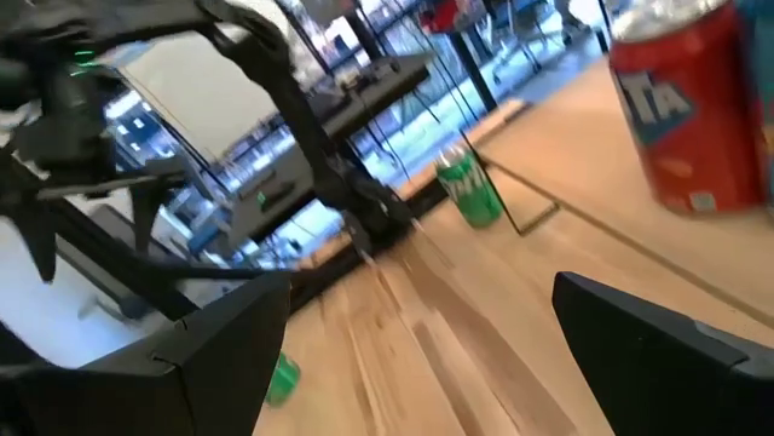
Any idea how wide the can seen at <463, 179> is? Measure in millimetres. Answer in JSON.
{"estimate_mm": 60}
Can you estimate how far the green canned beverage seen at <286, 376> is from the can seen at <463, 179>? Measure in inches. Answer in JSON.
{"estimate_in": 14.9}
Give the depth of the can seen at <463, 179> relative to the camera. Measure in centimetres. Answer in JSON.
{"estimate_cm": 55.2}
